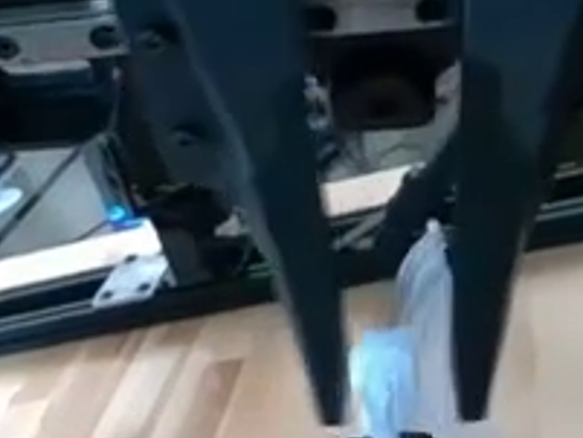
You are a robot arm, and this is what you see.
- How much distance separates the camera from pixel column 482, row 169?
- 14.2 centimetres
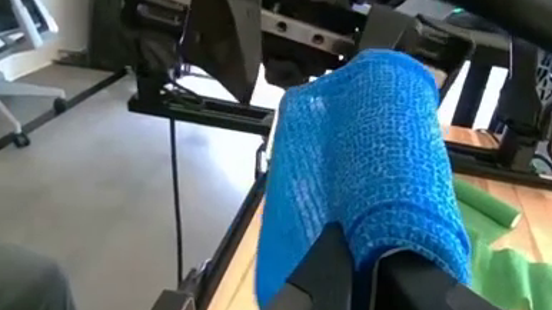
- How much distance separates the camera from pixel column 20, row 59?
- 267.7 centimetres
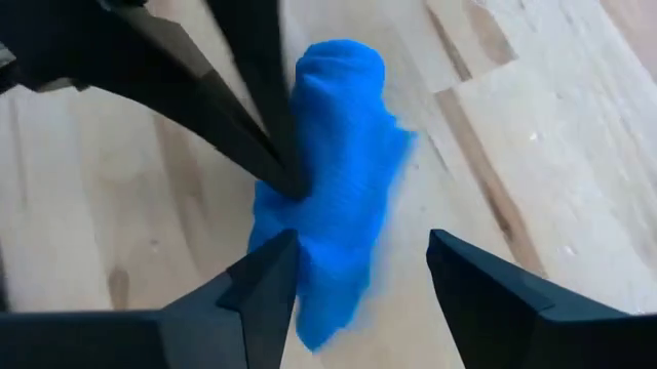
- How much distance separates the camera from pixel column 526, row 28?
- 15.2 centimetres
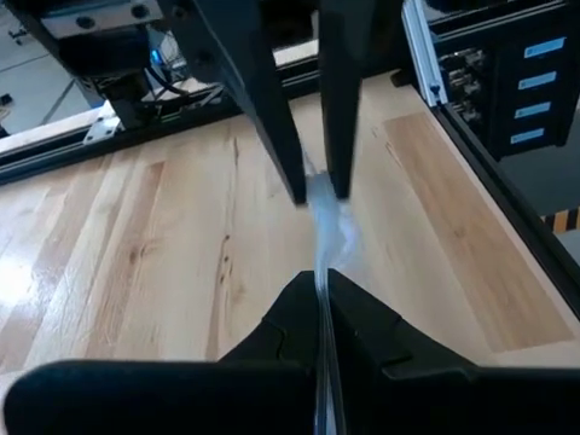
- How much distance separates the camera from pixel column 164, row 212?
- 42.4 centimetres
